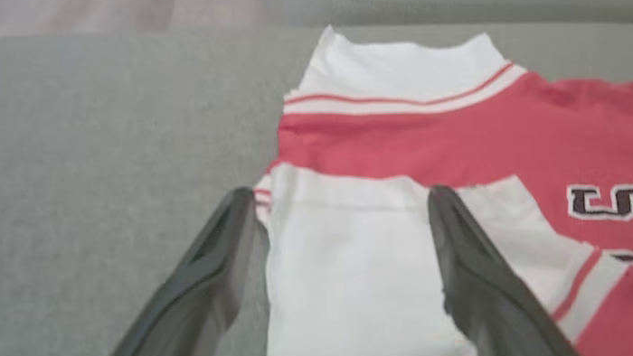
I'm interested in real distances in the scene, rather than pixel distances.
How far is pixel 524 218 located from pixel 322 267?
9.2 cm

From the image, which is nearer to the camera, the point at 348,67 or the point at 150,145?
the point at 150,145

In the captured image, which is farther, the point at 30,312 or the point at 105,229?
the point at 105,229

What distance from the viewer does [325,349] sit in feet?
0.483

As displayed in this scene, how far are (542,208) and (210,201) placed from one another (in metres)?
0.156

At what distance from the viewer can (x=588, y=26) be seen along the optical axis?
1.344ft

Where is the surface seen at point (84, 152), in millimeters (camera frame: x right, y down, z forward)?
(-119, -13, 230)

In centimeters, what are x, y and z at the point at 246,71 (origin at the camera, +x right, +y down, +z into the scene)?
(-4.8, -7.3, 30.1)

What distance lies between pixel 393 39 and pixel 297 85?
0.119m

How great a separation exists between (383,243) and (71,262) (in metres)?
0.126

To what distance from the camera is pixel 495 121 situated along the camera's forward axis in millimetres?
248

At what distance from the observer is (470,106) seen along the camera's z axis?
258 millimetres

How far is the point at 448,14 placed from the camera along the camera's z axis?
542mm

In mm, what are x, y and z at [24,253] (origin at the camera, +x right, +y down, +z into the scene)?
(-119, 31, 184)

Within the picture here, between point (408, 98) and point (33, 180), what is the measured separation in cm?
20.1

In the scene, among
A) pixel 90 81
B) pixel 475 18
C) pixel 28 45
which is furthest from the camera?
pixel 475 18

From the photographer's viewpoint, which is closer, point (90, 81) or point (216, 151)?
point (216, 151)

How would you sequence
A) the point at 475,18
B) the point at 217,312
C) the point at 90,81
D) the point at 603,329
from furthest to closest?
1. the point at 475,18
2. the point at 90,81
3. the point at 603,329
4. the point at 217,312

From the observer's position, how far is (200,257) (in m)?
0.085

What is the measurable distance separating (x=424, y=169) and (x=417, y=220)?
1.38 inches

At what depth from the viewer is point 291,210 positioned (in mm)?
192

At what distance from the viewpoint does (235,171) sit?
221 mm

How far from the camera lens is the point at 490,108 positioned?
25.7cm
